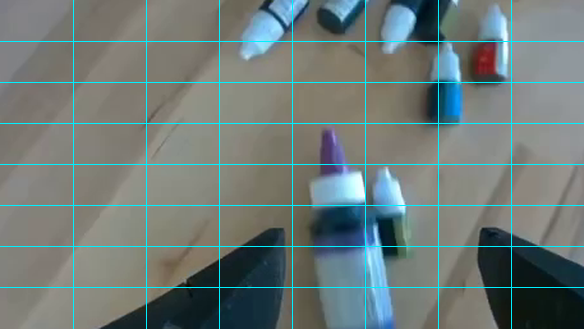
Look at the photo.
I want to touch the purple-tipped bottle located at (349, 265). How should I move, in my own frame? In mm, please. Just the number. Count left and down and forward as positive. (13, 51, 76)
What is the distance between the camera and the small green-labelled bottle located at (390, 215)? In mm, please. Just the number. 227
